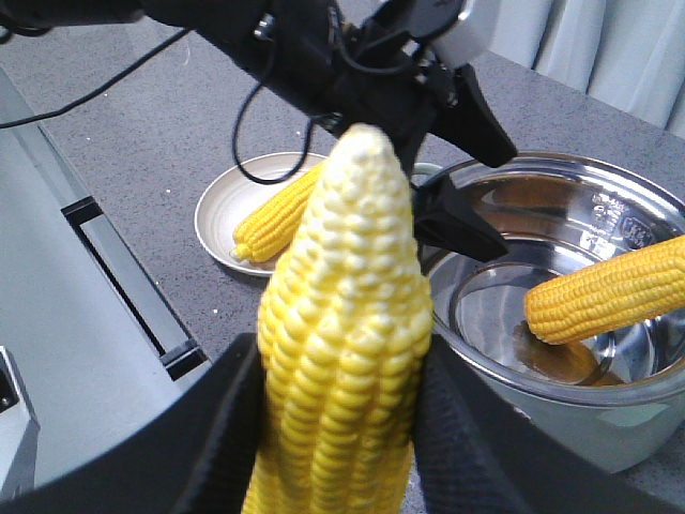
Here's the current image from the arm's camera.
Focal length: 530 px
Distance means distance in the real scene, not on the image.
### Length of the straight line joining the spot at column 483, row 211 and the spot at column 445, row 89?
~7.9 in

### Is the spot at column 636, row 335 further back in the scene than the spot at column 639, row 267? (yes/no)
yes

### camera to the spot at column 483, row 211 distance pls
~19.1 in

